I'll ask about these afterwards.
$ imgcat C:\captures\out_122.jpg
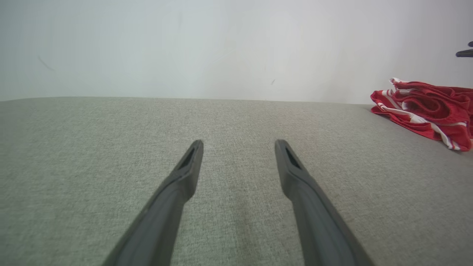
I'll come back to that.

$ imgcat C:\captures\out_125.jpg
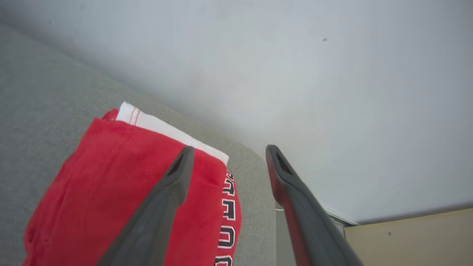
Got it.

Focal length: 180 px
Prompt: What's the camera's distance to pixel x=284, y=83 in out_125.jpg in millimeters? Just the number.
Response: 382

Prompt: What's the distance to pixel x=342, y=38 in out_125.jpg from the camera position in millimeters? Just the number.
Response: 298

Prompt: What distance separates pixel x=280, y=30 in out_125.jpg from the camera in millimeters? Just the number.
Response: 300

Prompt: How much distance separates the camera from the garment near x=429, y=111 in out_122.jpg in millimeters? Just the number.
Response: 302

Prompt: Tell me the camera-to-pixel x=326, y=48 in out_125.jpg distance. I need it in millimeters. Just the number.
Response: 314

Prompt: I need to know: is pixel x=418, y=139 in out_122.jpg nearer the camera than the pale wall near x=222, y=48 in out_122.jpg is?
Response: Yes.

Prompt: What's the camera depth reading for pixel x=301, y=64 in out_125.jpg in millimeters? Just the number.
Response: 340

